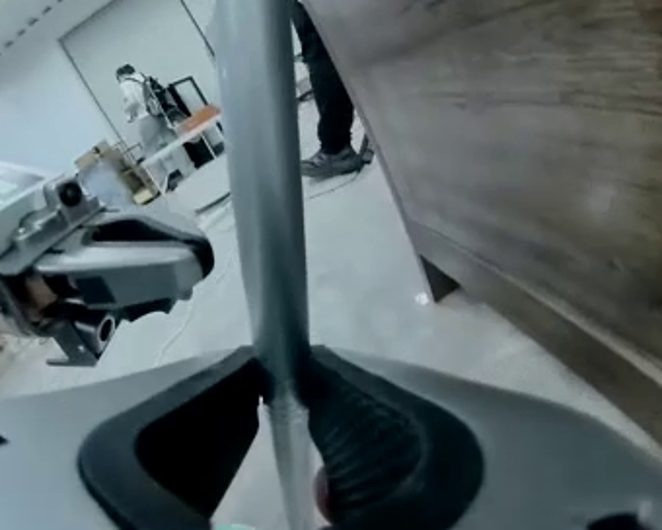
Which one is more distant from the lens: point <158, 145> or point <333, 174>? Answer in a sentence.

Point <158, 145>, it's more distant.

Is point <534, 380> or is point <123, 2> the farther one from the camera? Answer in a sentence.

It would be point <123, 2>.

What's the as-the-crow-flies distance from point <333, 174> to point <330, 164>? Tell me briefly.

0.04 m

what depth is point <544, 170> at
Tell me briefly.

Roughly 0.18 m from the viewpoint.

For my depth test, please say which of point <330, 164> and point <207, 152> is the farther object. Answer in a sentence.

Point <207, 152> is farther.

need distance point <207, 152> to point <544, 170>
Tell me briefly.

Looks like 3.57 m.

